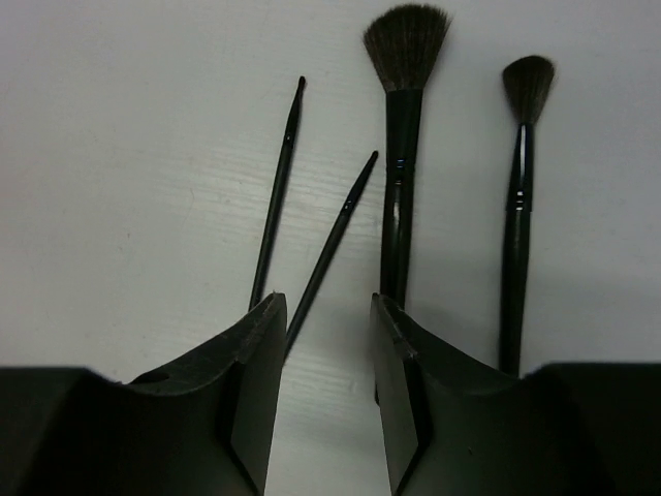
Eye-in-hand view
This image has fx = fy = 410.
[request] How far off is the smaller brush located at column 520, row 186 from the large brush located at column 398, row 155? Reply in plain English.
[reply] They're about 5.7 cm apart.
[request] What distance is the smaller brush located at column 520, row 186 from the camera at? Reply in plain English.
[reply] The depth is 18.5 cm.
[request] what depth is the large brush located at column 398, row 155 at
Reply in plain English.
[reply] Estimated at 19.2 cm.
[request] Of the spot at column 642, row 227 and the spot at column 232, row 468, is the latter farther from the camera? (Y/N)
[reply] N
